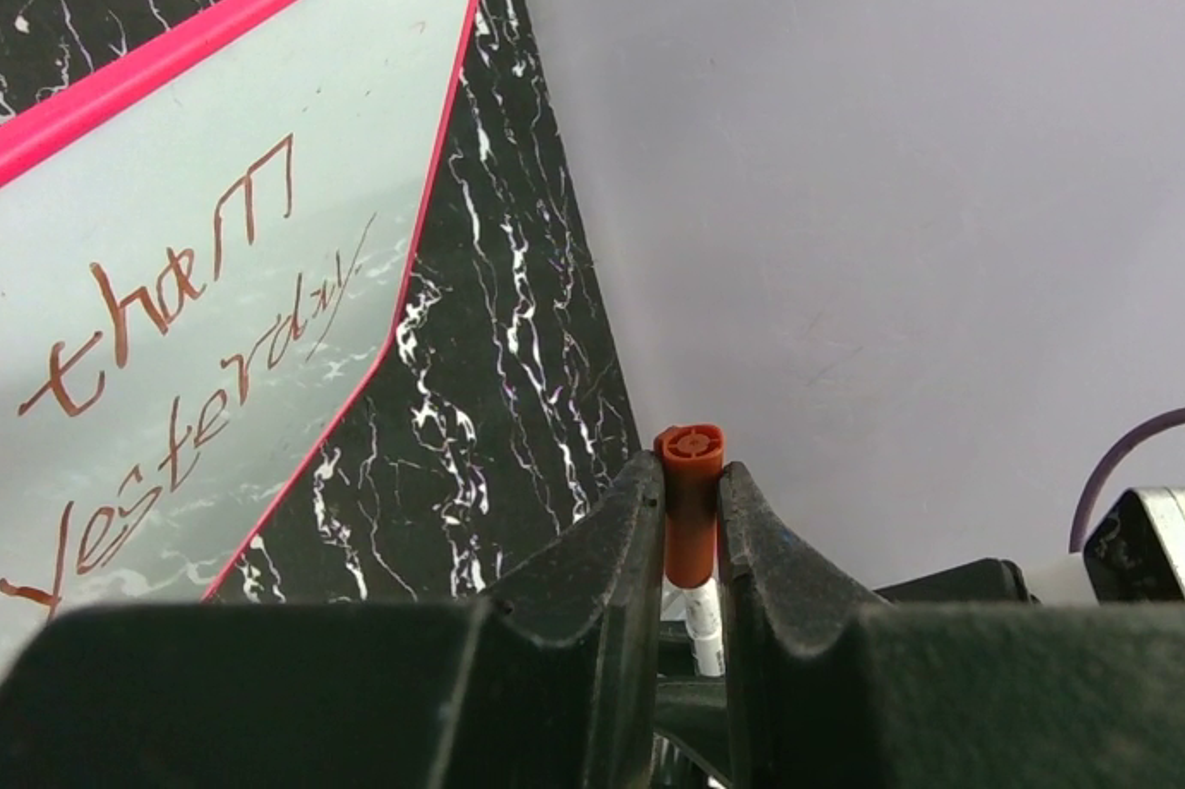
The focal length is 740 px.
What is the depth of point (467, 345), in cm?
55.2
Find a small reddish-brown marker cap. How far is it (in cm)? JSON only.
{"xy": [690, 445], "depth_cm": 14.1}
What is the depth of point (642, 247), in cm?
72.6
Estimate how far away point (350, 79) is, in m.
0.217
